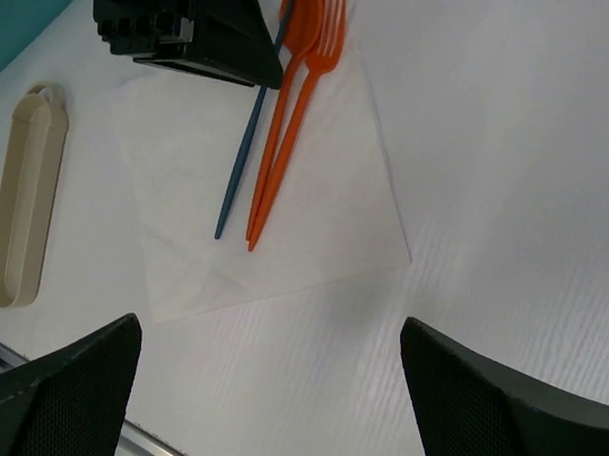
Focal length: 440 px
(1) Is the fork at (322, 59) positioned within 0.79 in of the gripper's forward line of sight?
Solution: nope
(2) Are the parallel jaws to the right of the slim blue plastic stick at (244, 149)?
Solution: yep
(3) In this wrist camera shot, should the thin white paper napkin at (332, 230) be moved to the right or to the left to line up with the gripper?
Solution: left
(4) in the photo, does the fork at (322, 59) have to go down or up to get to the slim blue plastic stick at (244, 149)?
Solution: down
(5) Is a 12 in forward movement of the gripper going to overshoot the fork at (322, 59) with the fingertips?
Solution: yep
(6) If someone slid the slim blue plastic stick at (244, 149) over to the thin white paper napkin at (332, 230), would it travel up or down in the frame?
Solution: down
